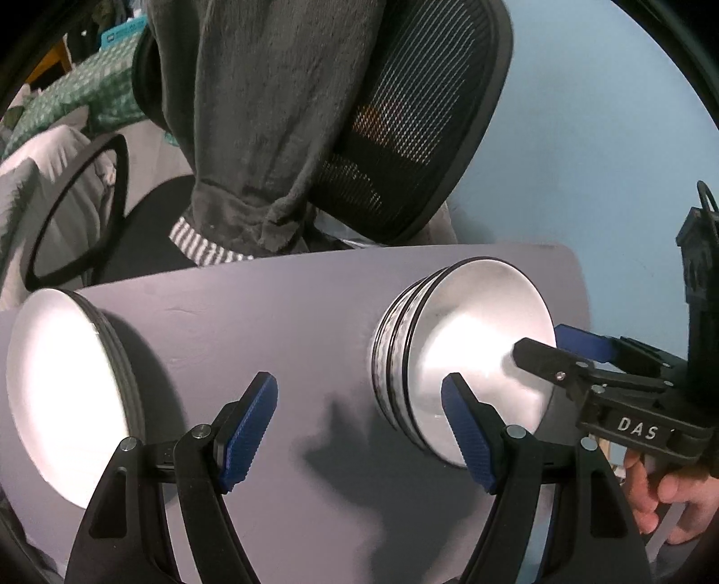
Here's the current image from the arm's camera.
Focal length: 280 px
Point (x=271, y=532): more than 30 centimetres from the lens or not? No.
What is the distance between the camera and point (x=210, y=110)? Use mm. About 233 millimetres from the camera.
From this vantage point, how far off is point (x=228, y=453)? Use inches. Roughly 2.6 inches from the viewpoint.
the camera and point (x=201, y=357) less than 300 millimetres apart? Yes.
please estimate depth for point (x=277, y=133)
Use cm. Close to 25.2 centimetres.
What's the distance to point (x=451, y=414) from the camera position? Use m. It's 0.097 metres away.
